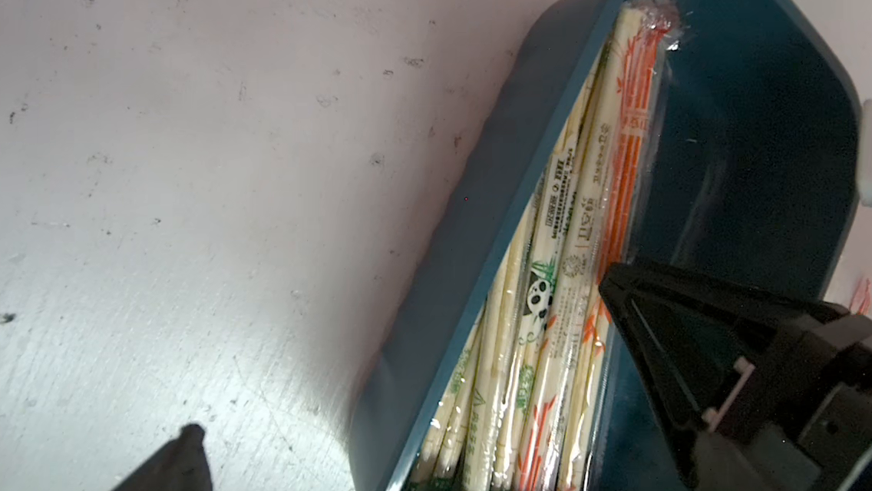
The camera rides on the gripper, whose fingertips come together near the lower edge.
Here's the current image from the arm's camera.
1. Is the target, the dark teal storage box seen at (752, 197), left or right of where the fingers are?
right
2. How deep is the dark teal storage box seen at (752, 197) relative to the fingertips, in the gripper's pointing direction, in m? No need to be exact.
0.16
